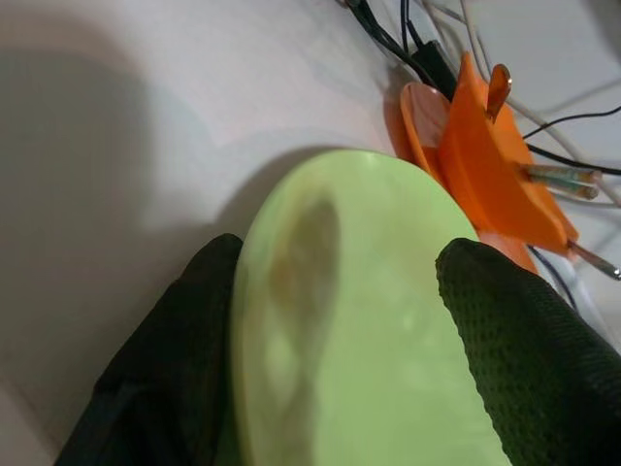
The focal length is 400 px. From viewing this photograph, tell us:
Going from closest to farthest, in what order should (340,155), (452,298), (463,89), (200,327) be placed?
(200,327)
(452,298)
(340,155)
(463,89)

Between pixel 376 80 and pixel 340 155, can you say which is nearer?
pixel 340 155

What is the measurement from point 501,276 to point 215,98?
11.6 cm

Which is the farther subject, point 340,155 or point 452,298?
point 340,155

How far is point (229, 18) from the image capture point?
178 millimetres

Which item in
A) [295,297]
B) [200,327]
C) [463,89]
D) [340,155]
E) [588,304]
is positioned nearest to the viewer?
[200,327]

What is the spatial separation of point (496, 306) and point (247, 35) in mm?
168

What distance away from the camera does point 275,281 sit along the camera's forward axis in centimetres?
11.1

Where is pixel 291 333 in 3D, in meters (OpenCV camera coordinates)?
(-0.006, 0.028, 0.113)

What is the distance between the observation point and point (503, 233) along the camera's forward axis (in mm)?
280

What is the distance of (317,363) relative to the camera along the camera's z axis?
4.69 inches

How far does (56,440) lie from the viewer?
2.70 inches

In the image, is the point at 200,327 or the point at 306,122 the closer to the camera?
the point at 200,327

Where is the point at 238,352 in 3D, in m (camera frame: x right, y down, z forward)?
(-0.014, 0.023, 0.076)

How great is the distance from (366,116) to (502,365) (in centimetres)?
21.3

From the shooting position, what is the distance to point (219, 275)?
0.079 meters

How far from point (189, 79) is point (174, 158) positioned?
0.038 m

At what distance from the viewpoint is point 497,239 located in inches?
11.61

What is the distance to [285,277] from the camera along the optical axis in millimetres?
118

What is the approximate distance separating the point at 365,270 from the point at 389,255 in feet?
0.065

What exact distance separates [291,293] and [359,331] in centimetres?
3.6

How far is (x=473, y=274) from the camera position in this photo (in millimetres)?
85

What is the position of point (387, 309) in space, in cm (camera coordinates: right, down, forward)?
(3.0, 2.9, 15.6)
